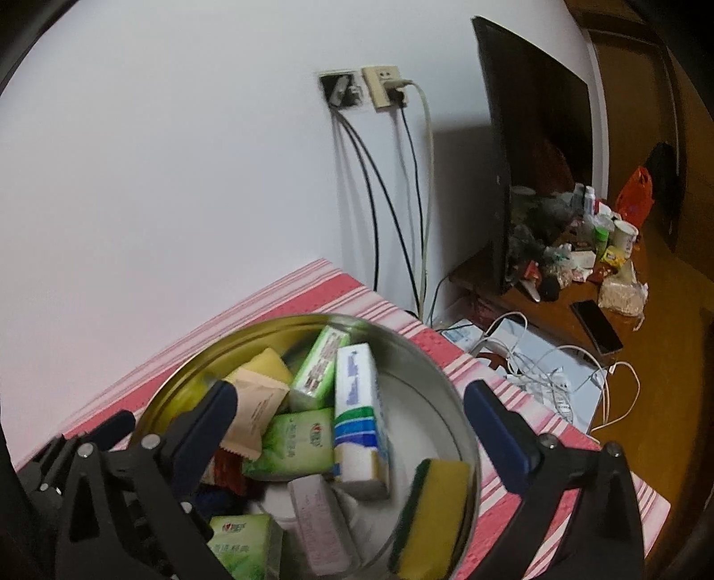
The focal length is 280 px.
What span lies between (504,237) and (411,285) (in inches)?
9.26

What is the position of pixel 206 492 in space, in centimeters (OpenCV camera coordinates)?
(-10.4, 13.8, 14.7)

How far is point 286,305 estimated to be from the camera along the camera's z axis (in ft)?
1.212

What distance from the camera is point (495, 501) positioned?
0.409 ft

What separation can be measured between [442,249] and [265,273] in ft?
1.347

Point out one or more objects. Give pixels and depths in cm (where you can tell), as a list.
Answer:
- white-and-blue box (357, 402): 15.9 cm
- pink bar (317, 522): 11.6 cm
- steel bowl (286, 319): 23.4 cm
- dark screen (536, 156)
- cluttered wooden desk (571, 295): 47.7 cm
- striped cloth (313, 286): 39.1 cm

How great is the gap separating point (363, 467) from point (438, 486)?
4.0 centimetres

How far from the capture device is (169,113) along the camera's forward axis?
9.34 inches

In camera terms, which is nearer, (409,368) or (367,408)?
(367,408)

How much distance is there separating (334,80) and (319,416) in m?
0.458

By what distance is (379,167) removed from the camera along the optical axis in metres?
0.440

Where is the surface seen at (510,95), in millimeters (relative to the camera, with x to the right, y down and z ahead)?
(261, -336, 287)

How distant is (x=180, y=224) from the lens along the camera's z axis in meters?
0.315

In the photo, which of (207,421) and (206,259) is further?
(206,259)

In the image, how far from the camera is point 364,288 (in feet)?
1.162

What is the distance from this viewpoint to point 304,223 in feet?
1.370

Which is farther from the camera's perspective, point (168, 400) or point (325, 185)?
point (325, 185)

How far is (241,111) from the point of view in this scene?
0.289m
